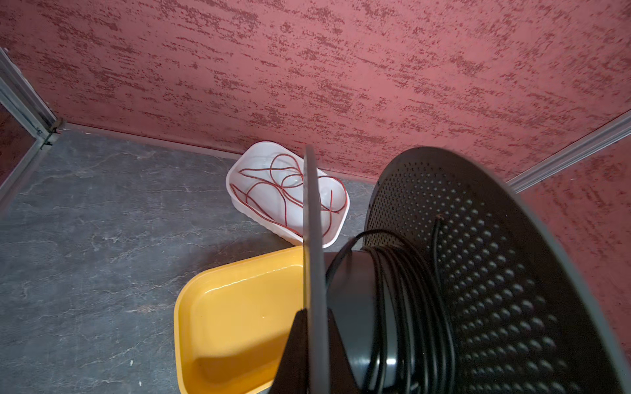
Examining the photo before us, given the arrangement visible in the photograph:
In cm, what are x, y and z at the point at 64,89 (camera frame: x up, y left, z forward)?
(18.3, 45.6, 40.7)

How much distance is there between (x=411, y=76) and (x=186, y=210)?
1.586 feet

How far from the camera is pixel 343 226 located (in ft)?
1.741

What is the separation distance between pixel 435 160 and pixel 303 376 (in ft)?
0.342

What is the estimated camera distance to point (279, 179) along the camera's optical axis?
20.22 inches

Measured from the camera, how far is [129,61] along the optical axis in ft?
1.208

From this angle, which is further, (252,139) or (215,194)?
(252,139)

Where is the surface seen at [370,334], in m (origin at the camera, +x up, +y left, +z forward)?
(-0.059, -0.026, 0.101)

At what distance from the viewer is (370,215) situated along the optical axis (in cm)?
20.0

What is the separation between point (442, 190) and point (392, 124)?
1.374ft

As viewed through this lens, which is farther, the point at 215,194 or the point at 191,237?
the point at 215,194

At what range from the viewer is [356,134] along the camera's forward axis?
509 millimetres

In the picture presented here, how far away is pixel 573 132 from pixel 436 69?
443 mm

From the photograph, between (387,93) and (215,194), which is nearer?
(387,93)

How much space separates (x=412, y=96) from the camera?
43.1cm

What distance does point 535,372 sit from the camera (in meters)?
0.066

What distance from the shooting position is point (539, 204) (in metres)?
0.641

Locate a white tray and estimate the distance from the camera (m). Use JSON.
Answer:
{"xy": [235, 201], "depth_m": 0.416}
